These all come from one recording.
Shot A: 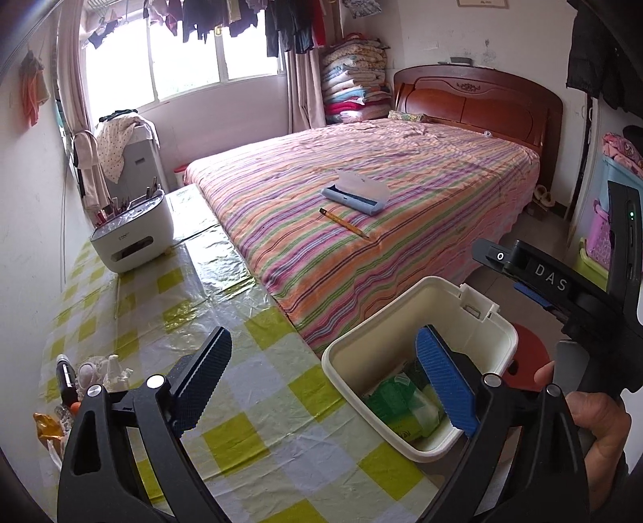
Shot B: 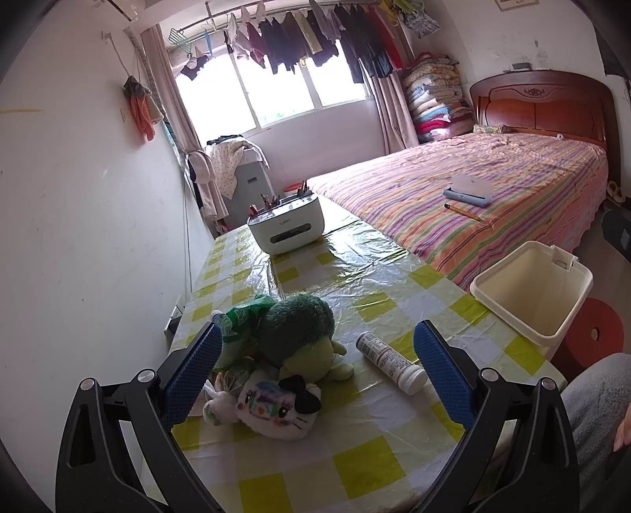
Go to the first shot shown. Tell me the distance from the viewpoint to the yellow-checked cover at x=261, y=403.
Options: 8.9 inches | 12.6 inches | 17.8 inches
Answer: 8.9 inches
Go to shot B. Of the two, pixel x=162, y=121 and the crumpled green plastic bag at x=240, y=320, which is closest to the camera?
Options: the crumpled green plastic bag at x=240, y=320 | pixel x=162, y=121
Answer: the crumpled green plastic bag at x=240, y=320
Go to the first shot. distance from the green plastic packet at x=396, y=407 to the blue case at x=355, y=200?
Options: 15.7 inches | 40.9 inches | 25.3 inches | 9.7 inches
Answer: 15.7 inches
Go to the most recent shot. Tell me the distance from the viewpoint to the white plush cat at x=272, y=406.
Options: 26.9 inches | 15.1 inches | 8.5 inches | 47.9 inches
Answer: 8.5 inches
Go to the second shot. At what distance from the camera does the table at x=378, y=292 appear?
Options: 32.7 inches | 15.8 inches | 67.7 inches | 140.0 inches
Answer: 15.8 inches
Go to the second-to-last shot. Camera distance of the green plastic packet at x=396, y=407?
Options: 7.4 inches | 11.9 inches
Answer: 11.9 inches
